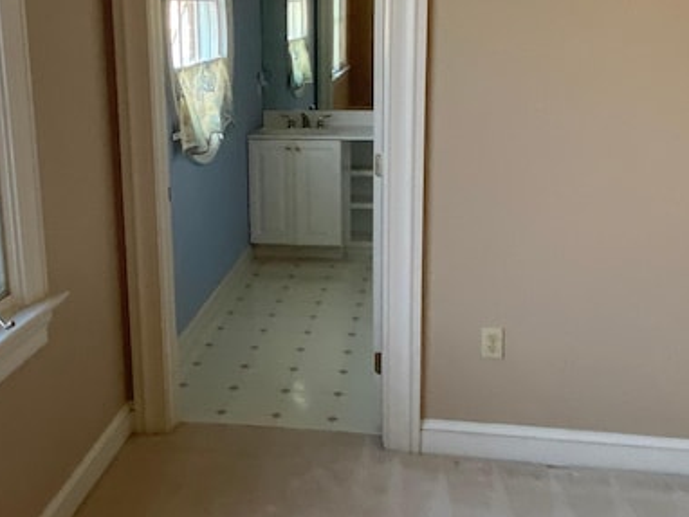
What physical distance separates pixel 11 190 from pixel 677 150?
6.24 feet

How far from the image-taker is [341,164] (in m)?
4.83

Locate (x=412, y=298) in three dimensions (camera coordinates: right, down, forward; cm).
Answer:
(22, 13, 277)

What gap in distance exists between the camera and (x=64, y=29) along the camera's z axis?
7.59ft

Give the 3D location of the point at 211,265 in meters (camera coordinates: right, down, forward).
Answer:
(-0.68, 0.04, 4.22)

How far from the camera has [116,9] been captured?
2584 mm

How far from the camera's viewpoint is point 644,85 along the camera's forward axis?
2.52 metres

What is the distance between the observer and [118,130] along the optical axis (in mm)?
2706

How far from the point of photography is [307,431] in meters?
3.05

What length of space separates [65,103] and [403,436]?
155 centimetres

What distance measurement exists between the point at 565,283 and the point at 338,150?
230 cm

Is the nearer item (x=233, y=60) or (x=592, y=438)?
(x=592, y=438)

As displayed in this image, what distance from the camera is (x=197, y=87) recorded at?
3.77m

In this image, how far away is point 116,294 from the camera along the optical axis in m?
2.83

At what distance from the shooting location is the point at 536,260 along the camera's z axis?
106 inches

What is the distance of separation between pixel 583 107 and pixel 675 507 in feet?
4.01

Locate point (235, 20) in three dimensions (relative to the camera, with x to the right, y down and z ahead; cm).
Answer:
(-59, -130, 446)

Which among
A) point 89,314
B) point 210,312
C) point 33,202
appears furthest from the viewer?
point 210,312

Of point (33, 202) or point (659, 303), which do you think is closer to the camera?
point (33, 202)

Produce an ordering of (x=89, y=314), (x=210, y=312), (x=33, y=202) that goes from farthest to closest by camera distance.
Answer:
(x=210, y=312), (x=89, y=314), (x=33, y=202)

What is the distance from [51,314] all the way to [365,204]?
9.86 ft

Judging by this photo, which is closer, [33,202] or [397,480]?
[33,202]

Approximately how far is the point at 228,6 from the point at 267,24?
0.82 meters
